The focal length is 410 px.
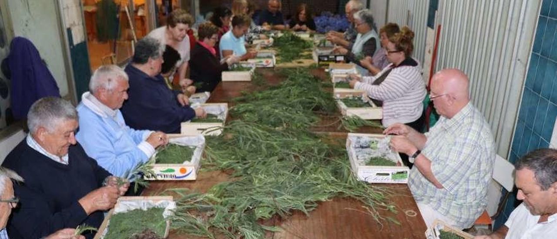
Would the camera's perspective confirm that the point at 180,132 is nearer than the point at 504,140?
No

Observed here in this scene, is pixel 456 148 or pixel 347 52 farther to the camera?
pixel 347 52

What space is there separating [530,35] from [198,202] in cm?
264

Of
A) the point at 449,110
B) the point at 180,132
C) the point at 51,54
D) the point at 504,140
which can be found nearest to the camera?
the point at 449,110

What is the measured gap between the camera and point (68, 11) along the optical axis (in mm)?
5184

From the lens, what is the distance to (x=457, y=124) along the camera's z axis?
8.55 ft

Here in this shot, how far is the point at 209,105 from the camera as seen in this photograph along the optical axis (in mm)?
3996

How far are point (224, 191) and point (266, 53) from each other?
4.42m

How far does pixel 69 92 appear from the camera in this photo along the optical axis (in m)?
5.24

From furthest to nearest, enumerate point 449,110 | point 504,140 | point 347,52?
point 347,52
point 504,140
point 449,110

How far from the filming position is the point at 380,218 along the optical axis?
231cm

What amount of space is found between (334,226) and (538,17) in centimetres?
211

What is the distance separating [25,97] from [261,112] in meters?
2.35

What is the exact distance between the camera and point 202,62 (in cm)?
529

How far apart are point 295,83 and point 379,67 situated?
124cm

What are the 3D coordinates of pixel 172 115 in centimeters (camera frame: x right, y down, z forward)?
(-95, -3, 365)

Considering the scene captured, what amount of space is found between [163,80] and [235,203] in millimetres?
2111

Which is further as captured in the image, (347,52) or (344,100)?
(347,52)

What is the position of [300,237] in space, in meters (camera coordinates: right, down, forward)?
(0.12, 0.62, 2.15)

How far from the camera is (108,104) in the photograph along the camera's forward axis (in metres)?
2.90

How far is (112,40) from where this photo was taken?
687cm

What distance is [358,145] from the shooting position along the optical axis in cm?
307

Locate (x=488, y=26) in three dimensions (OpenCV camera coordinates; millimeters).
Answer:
(1889, -832, 3650)
